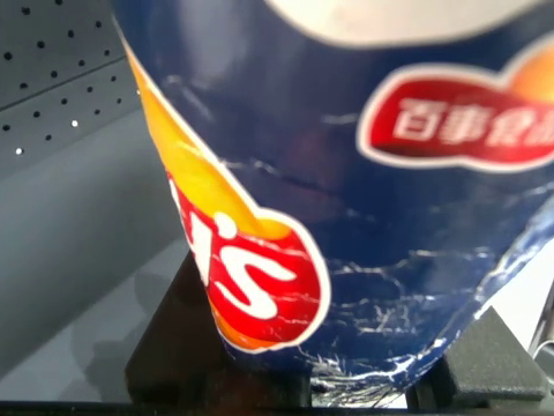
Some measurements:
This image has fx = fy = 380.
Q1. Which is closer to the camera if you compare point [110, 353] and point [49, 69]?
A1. point [110, 353]

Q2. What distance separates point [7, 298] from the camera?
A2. 243 millimetres

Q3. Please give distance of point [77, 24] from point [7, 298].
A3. 212 millimetres

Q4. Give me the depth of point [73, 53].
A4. 309 millimetres

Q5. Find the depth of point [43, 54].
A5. 291 millimetres

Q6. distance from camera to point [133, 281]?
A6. 262 millimetres

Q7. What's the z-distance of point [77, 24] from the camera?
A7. 301 millimetres

